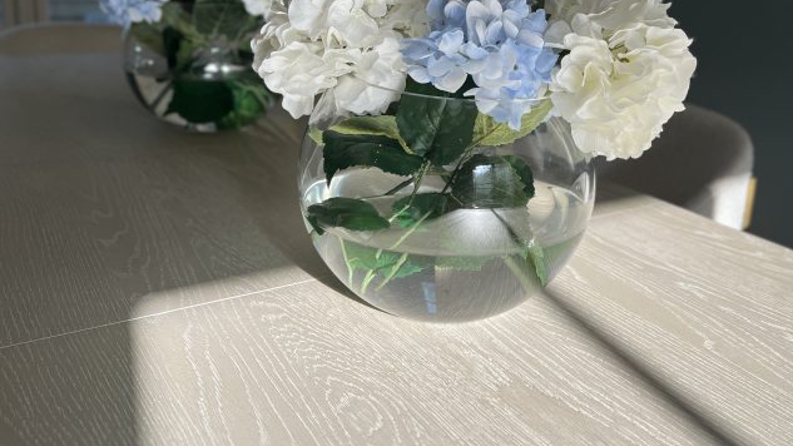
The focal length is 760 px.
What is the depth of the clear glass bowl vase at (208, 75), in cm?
105.3
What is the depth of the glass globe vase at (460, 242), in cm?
54.4
